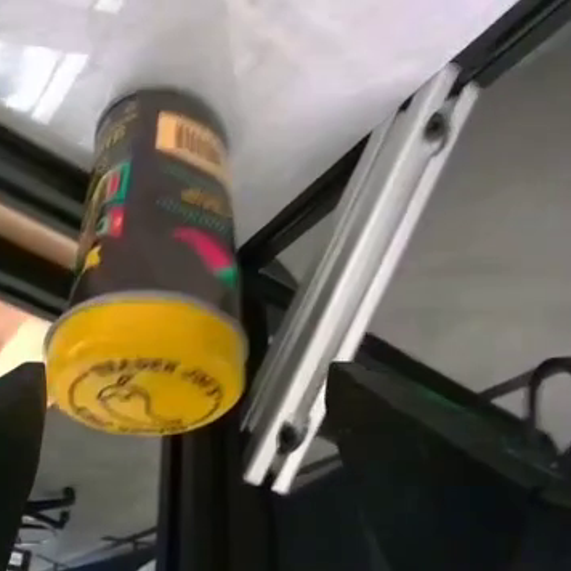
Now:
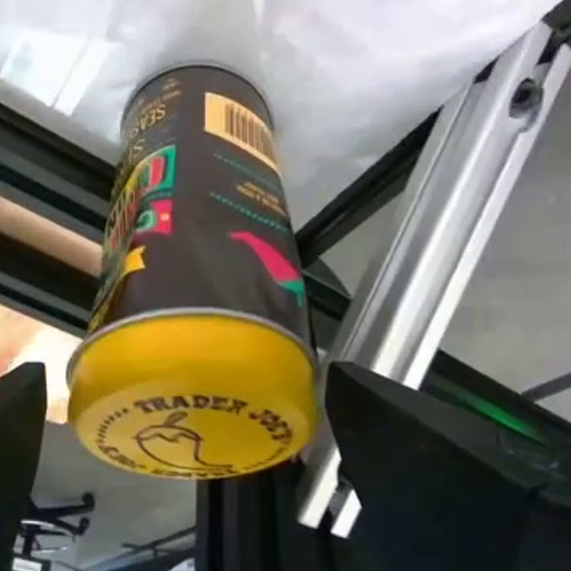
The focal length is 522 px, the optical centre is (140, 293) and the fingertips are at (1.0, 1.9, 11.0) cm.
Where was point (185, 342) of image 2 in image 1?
[137, 317]
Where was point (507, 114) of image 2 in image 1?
[421, 141]
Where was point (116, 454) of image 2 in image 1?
[86, 414]
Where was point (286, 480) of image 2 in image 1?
[234, 443]
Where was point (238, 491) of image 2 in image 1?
[195, 452]
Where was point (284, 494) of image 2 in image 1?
[233, 457]
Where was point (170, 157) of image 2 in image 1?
[125, 172]
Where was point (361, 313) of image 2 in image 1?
[302, 304]
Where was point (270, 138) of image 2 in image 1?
[219, 153]
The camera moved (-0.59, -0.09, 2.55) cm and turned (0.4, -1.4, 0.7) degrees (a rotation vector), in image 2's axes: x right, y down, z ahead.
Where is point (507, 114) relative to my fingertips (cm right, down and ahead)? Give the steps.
Match in image 1: (421, 141)
Lens distortion: small
Corrected for the turn = (421, 141) rotated by (-0.4, 1.4, -0.7) degrees = (435, 139)
Shift in x = 435 - 507 = -72 px
Pixels from centre = 435 - 140 = 295 px
Depth = (focal length * move right - pixels from centre * move ahead) / shift = (522 * (-0.59) - 295 * 2.55) / (-72) = (-307.98 - 752.25) / (-72) = -1060.23 / (-72) = 14.7 cm
Right of the camera: about 10.5 cm
Down from the camera: about -5.1 cm
From the fingertips = (right, down, depth) - fingertips = (10.5, -5.1, 14.7) - (1.0, 1.9, 11.0) = (9.5, -7.0, 3.7) cm
Between the fingers? no
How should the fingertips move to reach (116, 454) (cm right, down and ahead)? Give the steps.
Match in image 1: (86, 414)
Lens distortion: small
Corrected for the turn = (86, 414) rotated by (-0.4, 1.4, -0.7) degrees = (100, 418)
Shift in y = 418 - 454 = -36 px
Pixels from centre = 418 - 293 = 125 px
Depth = (focal length * move down - pixels from centre * move ahead) / shift = (522 * (-0.09) - 125 * 2.55) / (-36) = (-46.98 - 318.75) / (-36) = -365.73 / (-36) = 10.2 cm
Right of the camera = (x - centre x) * depth / focal length = (116 - 140) * 10.2 / 522 = -0.5 cm
Down from the camera = (y - centre y) * depth / focal length = (454 - 293) * 10.2 / 522 = 3.1 cm
From the fingertips = (right, down, depth) - fingertips = (-0.5, 3.1, 10.2) - (1.0, 1.9, 11.0) = (-1.5, 1.2, -0.8) cm
Between the fingers? yes
